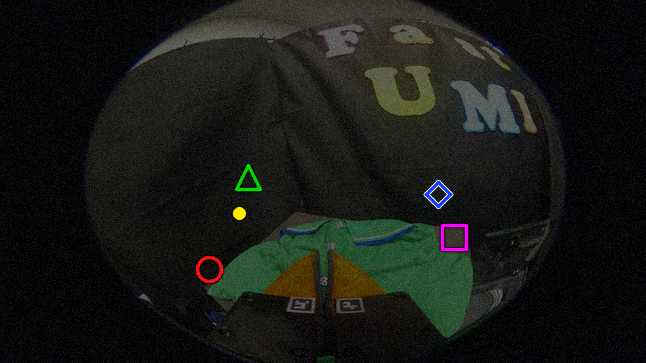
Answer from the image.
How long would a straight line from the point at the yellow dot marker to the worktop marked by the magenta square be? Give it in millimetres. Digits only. 788
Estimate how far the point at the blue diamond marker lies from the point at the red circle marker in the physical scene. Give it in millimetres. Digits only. 1228
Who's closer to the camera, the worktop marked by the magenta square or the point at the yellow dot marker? worktop marked by the magenta square
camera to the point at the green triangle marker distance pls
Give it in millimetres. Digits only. 701
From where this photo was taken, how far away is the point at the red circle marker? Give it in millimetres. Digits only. 552
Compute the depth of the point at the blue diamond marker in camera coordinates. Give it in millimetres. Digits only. 706
